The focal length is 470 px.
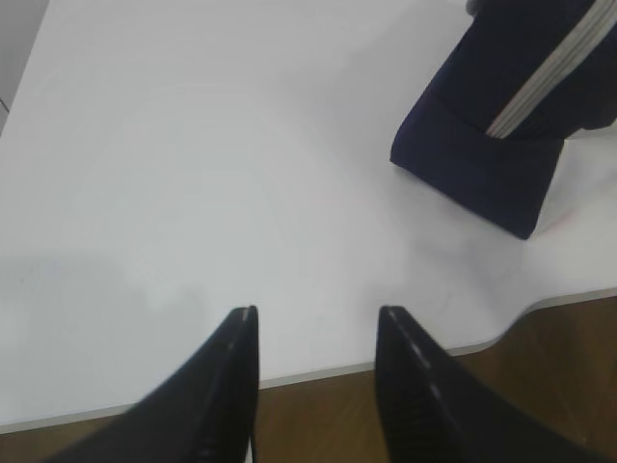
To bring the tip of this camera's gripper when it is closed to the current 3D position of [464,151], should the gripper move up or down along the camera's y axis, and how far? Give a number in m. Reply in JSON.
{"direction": "up", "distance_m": 0.080}

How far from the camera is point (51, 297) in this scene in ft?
1.224

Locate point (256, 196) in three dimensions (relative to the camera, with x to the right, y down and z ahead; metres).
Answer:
(-0.047, -0.017, 0.429)

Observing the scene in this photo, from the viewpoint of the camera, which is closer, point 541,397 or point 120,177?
point 120,177

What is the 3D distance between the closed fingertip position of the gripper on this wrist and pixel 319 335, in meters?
0.236

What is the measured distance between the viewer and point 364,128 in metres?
0.478

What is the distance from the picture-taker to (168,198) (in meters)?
0.431

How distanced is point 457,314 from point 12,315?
0.337m

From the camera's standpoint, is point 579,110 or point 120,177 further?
point 120,177

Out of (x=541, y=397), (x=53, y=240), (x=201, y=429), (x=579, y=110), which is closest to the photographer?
(x=201, y=429)

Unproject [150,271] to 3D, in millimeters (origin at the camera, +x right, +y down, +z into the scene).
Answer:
(-128, 45, 385)

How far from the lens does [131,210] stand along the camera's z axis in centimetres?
42.3

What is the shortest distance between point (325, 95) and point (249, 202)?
164mm

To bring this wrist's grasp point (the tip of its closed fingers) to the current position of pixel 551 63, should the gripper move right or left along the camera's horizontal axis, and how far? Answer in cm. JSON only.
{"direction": "right", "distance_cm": 13.9}

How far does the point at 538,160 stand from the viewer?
35.2 centimetres

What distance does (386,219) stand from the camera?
410mm

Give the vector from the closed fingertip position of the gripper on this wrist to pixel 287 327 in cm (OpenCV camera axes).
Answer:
(-1.8, 5.2, 23.3)

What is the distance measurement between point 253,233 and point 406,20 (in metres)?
0.366

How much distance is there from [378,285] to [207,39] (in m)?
0.384

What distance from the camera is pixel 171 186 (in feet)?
1.440

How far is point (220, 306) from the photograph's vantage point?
0.365 m

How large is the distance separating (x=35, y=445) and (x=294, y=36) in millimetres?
486

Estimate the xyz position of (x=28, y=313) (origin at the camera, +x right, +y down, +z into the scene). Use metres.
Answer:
(-0.214, 0.074, 0.365)

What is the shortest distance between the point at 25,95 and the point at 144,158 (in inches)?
7.08

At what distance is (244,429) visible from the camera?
0.101 meters

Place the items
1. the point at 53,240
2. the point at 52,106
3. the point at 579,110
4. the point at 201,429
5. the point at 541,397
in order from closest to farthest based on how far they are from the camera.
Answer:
the point at 201,429 → the point at 579,110 → the point at 53,240 → the point at 52,106 → the point at 541,397

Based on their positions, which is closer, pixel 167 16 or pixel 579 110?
pixel 579 110
